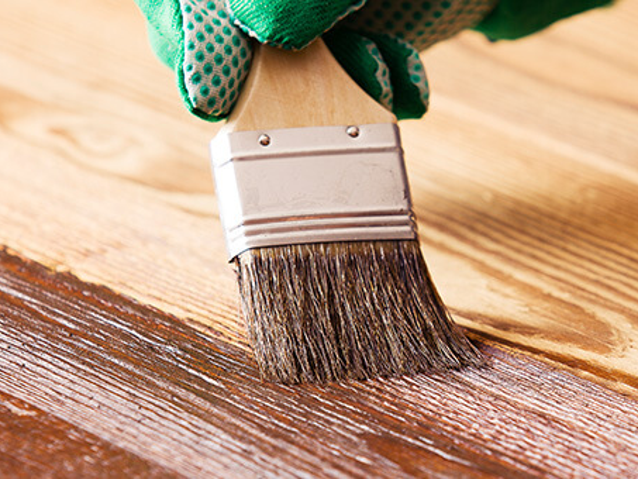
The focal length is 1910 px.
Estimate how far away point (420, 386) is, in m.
0.48
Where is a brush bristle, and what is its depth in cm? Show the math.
Position in the image: (347, 312)
Endpoints: (242, 295), (482, 357)
Apparent size = √((482 − 242)² + (357 − 295)²) = 248 px
Actual size ≈ 6.3 cm
Distance = focal length × actual size ÷ apparent size = 1910 × 6.3 ÷ 248 = 48.5 cm
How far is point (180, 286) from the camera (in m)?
0.53
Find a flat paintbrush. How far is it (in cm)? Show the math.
Position in the image: (326, 228)
Endpoints: (266, 48), (373, 375)
Apparent size = √((373 − 266)² + (375 − 48)²) = 344 px
Actual size ≈ 8.8 cm
Distance = focal length × actual size ÷ apparent size = 1910 × 8.8 ÷ 344 = 48.9 cm
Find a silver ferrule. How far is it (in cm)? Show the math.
Position in the image: (311, 186)
Endpoints: (214, 186), (409, 185)
Apparent size = √((409 − 214)² + (186 − 185)²) = 195 px
Actual size ≈ 5.0 cm
Distance = focal length × actual size ÷ apparent size = 1910 × 5.0 ÷ 195 = 49.0 cm
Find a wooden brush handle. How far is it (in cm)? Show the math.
Position in the image: (302, 93)
Endpoints: (244, 89), (395, 116)
Apparent size = √((395 − 244)² + (116 − 89)²) = 153 px
Actual size ≈ 4.0 cm
Distance = focal length × actual size ÷ apparent size = 1910 × 4.0 ÷ 153 = 49.9 cm
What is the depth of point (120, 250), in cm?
55.1
